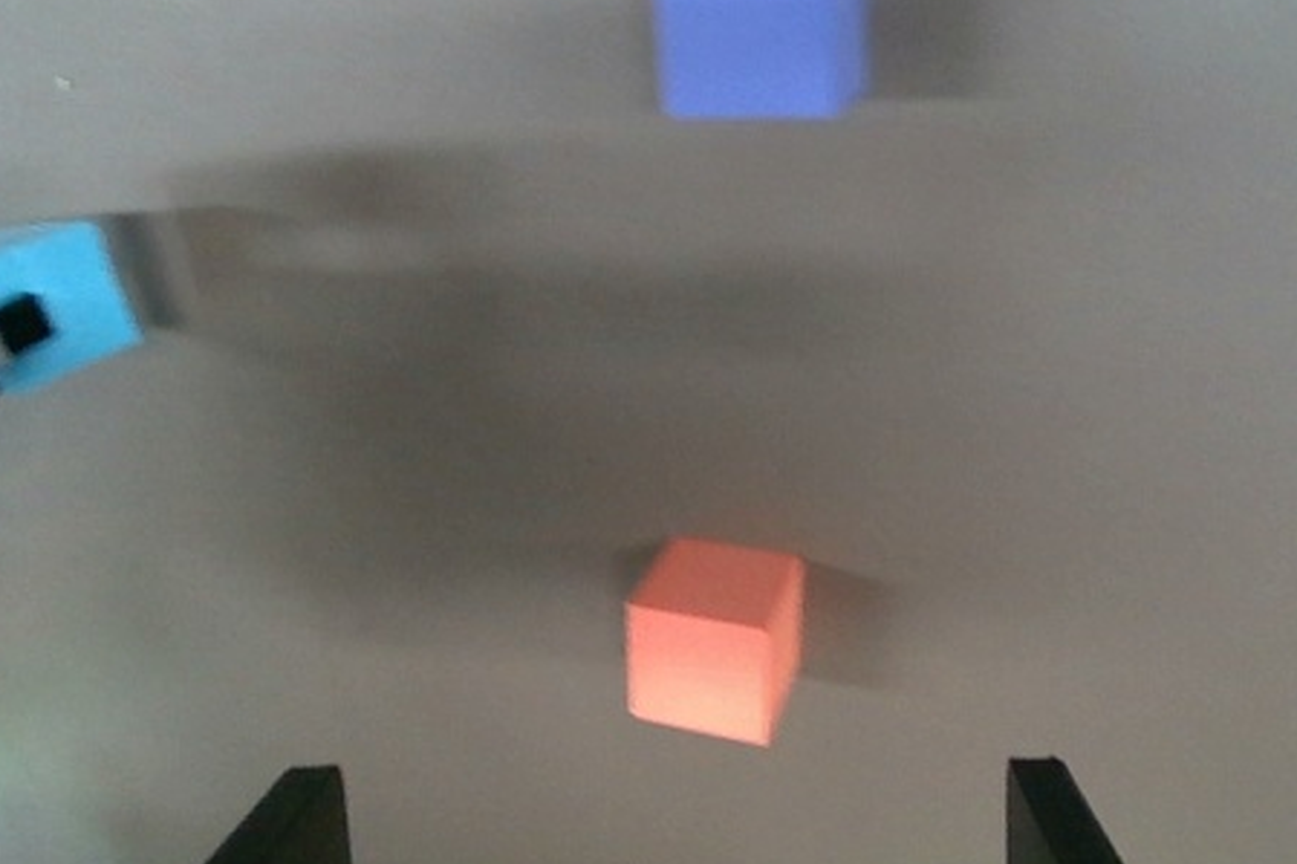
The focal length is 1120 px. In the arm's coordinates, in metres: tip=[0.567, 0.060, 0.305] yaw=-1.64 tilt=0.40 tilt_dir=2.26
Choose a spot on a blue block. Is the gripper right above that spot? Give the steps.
Blue block: at (761, 7)
Going straight down, the gripper lands at: (947, 244)
Gap right in the picture ≈ -0.057 m
Gap up in the picture ≈ 0.091 m
Picture right, in the arm's axes = (cos(yaw), sin(yaw)) = (cos(-1.64), sin(-1.64)) = (-0.069, -0.998)
Picture up, in the arm's axes = (-sin(yaw), cos(yaw)) = (0.998, -0.069)
Move = gap right · picture right + gap up · picture up = -0.057 · (-0.069, -0.998) + 0.091 · (0.998, -0.069) = (0.095, 0.051) m
Target = tip + move = (0.567, 0.060) + (0.095, 0.051) = (0.662, 0.111) m
Distance to move = √(0.095² + 0.051²) = 0.108 m
Lined up (within 0.02 m)? 0.108 ≥ 0.02, so no
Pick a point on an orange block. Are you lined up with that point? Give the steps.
Orange block: at (717, 614)
Going straight down, the gripper lands at: (947, 244)
Gap right in the picture ≈ -0.081 m
Gap up in the picture ≈ -0.152 m
Picture right, in the arm's axes = (cos(yaw), sin(yaw)) = (cos(-1.64), sin(-1.64)) = (-0.069, -0.998)
Picture up, in the arm's axes = (-sin(yaw), cos(yaw)) = (0.998, -0.069)
Move = gap right · picture right + gap up · picture up = -0.081 · (-0.069, -0.998) + (-0.152) · (0.998, -0.069) = (-0.146, 0.091) m
Target = tip + move = (0.567, 0.060) + (-0.146, 0.091) = (0.421, 0.151) m
Distance to move = √((-0.146)² + 0.091²) = 0.172 m
Lined up (within 0.02 m)? 0.172 ≥ 0.02, so no
